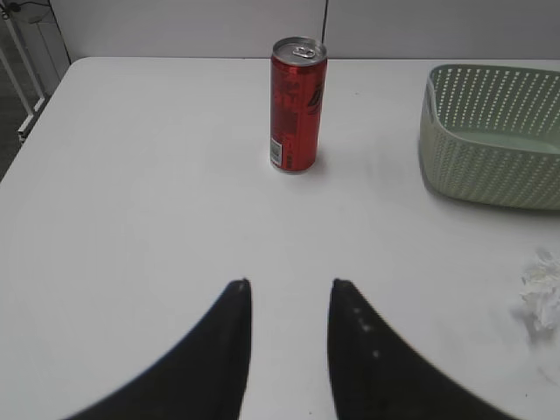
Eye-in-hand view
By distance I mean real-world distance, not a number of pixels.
point x=184, y=214 distance from point x=24, y=318 ... 0.163 m
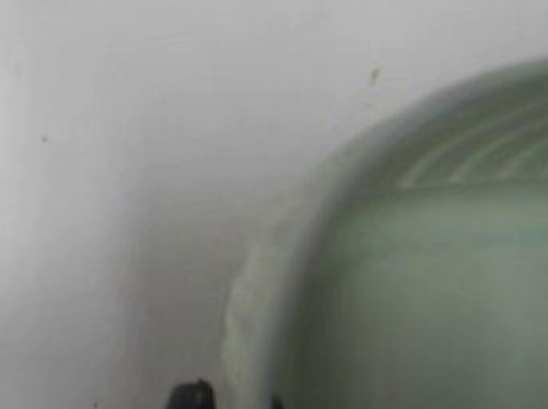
point x=285, y=392 distance from point x=396, y=187 ... 0.056 m
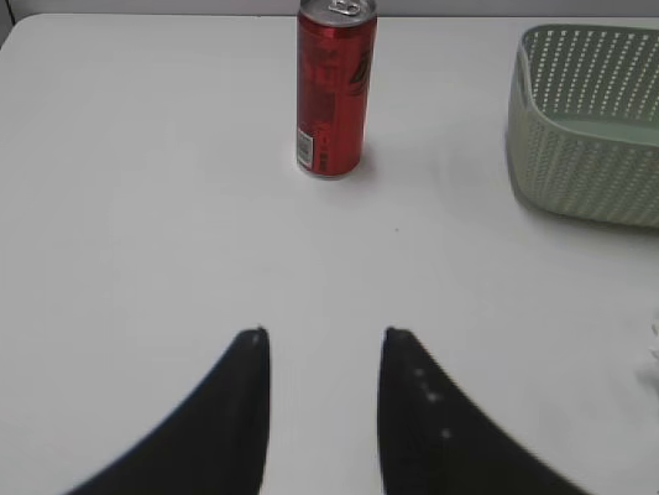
point x=449, y=412 distance from point x=357, y=423 ... 0.278 m
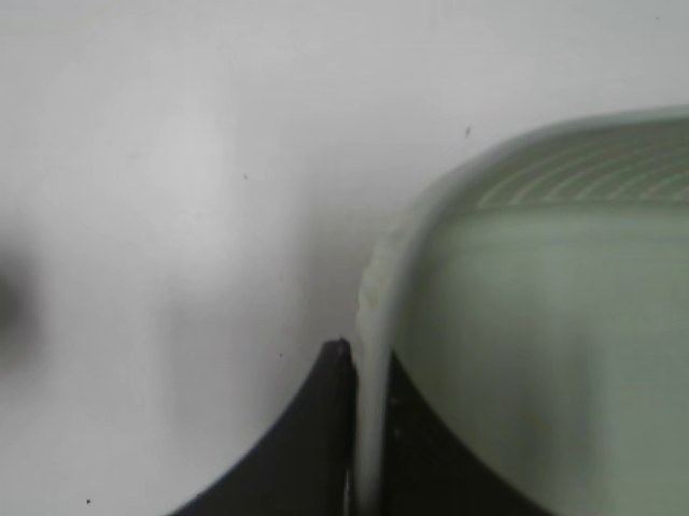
point x=124, y=25 distance from point x=155, y=324 ... 0.116 m
